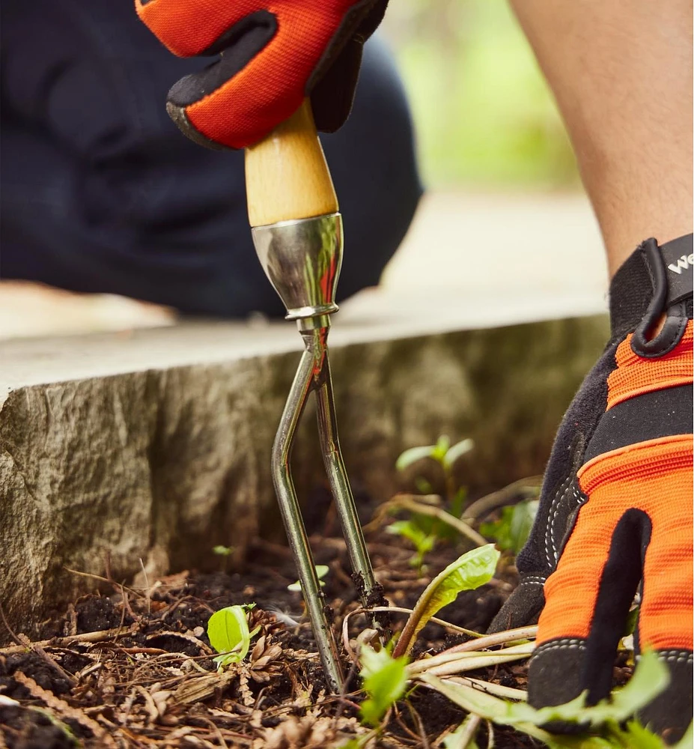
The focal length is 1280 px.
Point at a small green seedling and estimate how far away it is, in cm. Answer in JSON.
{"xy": [448, 590], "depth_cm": 49.7}
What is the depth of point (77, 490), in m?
0.583
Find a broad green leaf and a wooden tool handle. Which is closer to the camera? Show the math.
Broad green leaf: at (566, 711), depth ≈ 43.7 cm
Wooden tool handle: at (289, 174), depth ≈ 50.5 cm
Depths: 43.7 < 50.5
Closer to the camera: broad green leaf
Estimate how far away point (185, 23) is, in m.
0.500
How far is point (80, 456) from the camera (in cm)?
58.7
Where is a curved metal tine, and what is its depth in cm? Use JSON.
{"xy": [296, 523], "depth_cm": 50.8}
